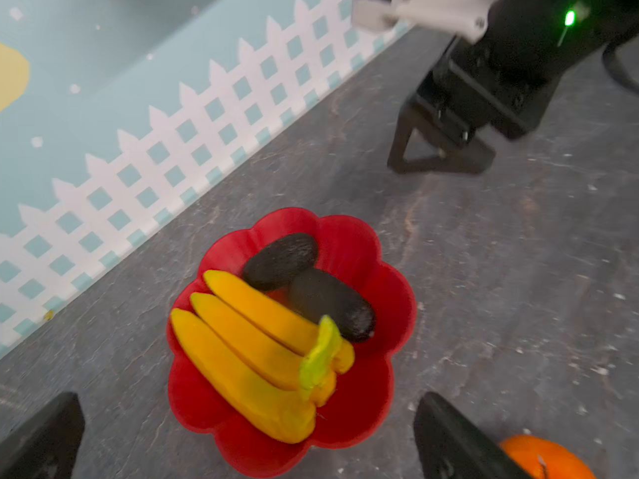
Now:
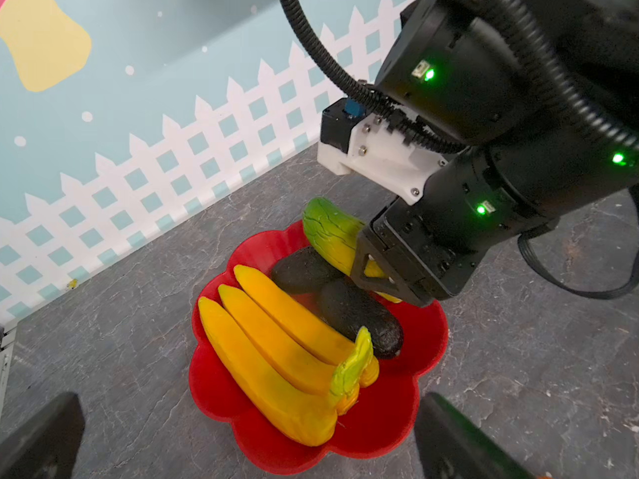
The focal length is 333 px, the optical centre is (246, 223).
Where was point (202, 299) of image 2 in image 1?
[175, 311]
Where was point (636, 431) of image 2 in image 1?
[603, 373]
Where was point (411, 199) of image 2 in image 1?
moved
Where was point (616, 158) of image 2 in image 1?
moved
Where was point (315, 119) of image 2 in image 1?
[274, 111]
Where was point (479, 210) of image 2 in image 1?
moved
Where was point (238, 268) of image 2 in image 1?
[208, 274]
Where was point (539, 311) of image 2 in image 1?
[504, 270]
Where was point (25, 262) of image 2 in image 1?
out of view
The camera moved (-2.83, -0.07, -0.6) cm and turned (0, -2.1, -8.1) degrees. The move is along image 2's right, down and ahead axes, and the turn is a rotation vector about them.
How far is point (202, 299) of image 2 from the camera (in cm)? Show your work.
Same point in image 1: (175, 311)
Lens distortion: small
Corrected for the turn = (175, 311) rotated by (0, 2.1, 8.1) degrees = (176, 300)
Shift in x = 176 - 202 = -26 px
Pixels from centre = 176 - 246 = -70 px
Depth = (focal length * move right - pixels from centre * move ahead) / shift = (333 * (-2.83) - (-70) * (-0.6)) / (-26) = (-942.39 - 42) / (-26) = -984.39 / (-26) = 37.9 cm
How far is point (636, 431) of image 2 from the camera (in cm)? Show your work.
Same point in image 1: (603, 373)
Lens distortion: small, but non-square pixels can throw off triangulation
Estimated depth: about 24.2 cm
